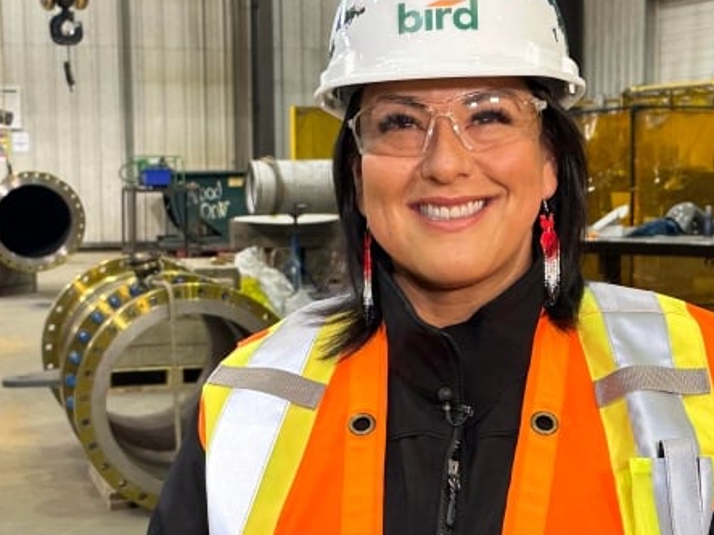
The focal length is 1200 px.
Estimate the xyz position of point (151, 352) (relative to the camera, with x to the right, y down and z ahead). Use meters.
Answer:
(-0.85, 0.35, 5.02)

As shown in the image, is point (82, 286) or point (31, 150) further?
point (31, 150)

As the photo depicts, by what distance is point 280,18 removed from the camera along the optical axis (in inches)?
650

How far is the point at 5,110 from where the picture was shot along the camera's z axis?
1699 cm

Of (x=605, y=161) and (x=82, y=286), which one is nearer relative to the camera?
(x=82, y=286)

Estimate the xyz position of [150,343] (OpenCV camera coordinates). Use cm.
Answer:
(-85, 31, 501)

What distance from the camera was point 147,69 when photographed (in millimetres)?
17453

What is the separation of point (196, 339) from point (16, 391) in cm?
287

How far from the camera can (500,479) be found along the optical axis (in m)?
1.26

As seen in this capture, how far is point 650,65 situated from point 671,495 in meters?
14.3

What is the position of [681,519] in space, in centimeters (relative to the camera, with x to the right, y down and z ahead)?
(33, 26, 119)

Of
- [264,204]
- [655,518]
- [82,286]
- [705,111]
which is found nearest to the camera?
[655,518]

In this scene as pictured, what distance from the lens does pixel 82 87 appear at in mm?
17272

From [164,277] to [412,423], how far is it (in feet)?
13.2

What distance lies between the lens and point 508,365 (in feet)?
4.36

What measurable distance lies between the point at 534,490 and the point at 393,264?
1.18ft

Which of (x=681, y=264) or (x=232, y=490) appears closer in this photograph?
(x=232, y=490)

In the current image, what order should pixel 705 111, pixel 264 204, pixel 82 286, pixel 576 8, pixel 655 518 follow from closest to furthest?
pixel 655 518
pixel 82 286
pixel 705 111
pixel 264 204
pixel 576 8

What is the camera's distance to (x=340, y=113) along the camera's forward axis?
1.64 m

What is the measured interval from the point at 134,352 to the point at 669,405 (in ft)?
12.8

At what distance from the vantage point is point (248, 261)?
7.00 m

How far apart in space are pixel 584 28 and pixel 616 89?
137cm

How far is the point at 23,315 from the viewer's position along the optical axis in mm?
10979
